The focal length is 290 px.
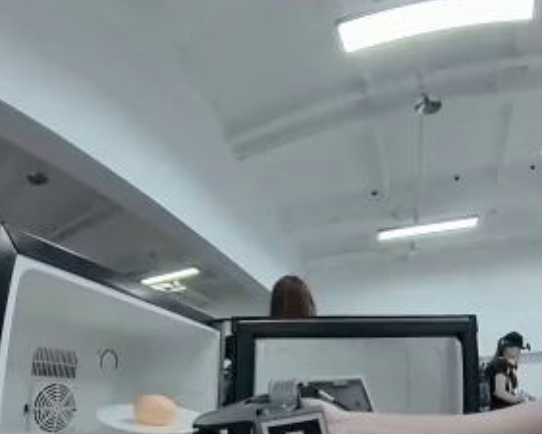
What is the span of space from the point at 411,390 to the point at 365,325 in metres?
0.12

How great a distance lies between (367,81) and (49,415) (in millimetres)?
3167

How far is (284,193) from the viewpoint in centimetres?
397.0

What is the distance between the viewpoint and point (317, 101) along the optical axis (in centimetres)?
304.4

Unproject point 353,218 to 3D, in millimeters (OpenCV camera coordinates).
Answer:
(1186, 3, 4540)

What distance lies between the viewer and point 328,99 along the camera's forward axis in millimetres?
3036

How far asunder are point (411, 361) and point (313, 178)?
3446mm

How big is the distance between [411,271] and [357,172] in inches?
77.89

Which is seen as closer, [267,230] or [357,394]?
[357,394]

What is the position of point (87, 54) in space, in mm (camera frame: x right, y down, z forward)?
(-960, -1049, 1523)

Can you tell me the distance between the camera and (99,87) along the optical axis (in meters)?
1.54

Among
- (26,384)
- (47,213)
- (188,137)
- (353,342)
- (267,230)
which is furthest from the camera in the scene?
(267,230)

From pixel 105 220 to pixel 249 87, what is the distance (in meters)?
2.18

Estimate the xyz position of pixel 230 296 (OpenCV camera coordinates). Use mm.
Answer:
(-672, 1378, 5108)

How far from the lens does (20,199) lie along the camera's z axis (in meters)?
2.45

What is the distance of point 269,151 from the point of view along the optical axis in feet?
10.99

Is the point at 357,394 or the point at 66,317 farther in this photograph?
the point at 66,317

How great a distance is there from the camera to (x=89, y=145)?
1.30 metres

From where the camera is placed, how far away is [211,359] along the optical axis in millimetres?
443

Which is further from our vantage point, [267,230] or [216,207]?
[267,230]

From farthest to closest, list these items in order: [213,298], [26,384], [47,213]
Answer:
1. [213,298]
2. [47,213]
3. [26,384]

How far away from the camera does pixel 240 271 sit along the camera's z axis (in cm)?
279.7

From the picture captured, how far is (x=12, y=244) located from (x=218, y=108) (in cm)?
300.3
